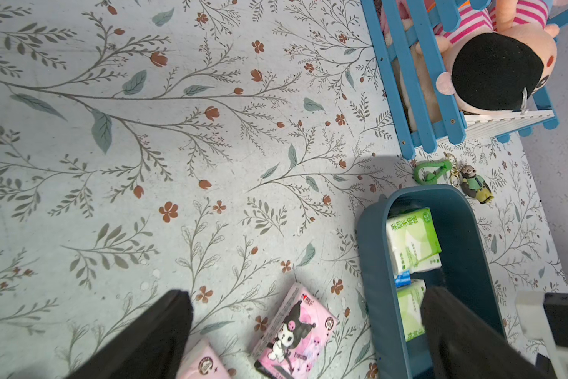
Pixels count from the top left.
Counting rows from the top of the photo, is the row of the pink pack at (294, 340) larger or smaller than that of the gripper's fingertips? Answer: larger
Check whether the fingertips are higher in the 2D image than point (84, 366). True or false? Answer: true
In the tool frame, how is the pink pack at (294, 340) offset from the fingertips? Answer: 0.018 meters to the left; 0.164 meters down; 0.080 meters forward
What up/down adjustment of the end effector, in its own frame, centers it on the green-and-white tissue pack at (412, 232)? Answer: 0.119 meters down
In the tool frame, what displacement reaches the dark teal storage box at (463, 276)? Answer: 0.211 meters to the right; 0.216 meters down; 0.189 meters forward
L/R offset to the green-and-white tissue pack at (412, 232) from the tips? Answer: 0.114 meters to the right
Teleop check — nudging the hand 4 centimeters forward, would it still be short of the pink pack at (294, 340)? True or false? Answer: true
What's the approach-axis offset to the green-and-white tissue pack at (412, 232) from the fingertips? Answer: roughly 0.165 meters
